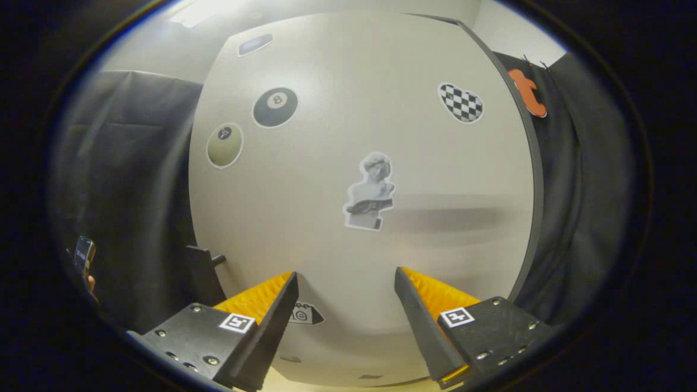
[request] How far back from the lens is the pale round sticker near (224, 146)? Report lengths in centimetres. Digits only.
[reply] 15.6
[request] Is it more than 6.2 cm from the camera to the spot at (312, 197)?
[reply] yes
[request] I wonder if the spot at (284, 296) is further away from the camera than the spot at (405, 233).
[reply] no
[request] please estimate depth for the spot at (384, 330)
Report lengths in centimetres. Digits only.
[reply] 15.0
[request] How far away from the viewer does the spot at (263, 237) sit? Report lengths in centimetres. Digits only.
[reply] 15.4
